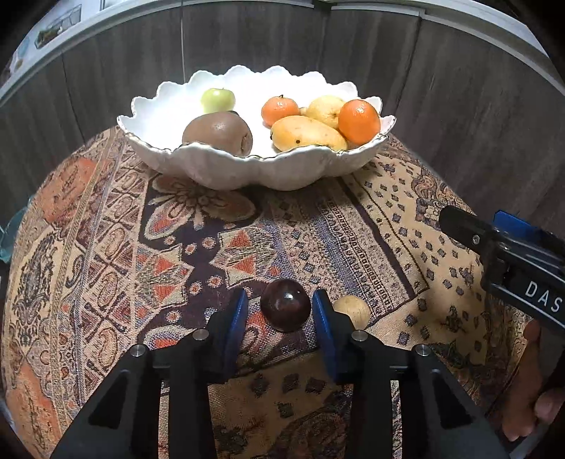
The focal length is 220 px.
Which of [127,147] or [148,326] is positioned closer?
[148,326]

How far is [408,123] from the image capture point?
0.358 m

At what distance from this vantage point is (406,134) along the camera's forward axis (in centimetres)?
37.6

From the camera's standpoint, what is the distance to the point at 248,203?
0.172m

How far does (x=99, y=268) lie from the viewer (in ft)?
0.396

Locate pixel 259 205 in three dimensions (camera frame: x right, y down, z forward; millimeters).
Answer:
(-17, -27, 171)

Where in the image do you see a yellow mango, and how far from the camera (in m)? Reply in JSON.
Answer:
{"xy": [307, 133], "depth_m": 0.178}

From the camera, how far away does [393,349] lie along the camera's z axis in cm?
6.9

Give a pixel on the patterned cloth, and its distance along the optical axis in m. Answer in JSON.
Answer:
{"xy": [106, 268], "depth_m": 0.122}

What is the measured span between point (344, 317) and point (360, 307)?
21mm

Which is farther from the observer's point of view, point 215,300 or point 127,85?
point 127,85

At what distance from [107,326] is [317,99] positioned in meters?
0.277

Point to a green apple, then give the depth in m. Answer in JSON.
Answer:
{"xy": [218, 100], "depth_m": 0.222}

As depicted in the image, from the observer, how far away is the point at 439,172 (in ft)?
1.084

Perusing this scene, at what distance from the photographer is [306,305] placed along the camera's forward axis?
0.110 meters

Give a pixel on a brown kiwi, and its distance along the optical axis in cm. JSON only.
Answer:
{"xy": [218, 133], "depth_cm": 14.8}

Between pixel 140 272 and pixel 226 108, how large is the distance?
0.218 meters

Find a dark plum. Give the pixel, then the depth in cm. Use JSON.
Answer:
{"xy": [285, 305], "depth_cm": 10.6}

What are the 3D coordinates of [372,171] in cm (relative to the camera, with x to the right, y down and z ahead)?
(10.2, -7.5, 21.7)

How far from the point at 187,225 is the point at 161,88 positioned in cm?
21.1

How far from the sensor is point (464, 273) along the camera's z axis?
14.4 centimetres

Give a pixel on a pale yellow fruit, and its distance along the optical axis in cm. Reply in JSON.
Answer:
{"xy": [325, 110], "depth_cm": 19.1}
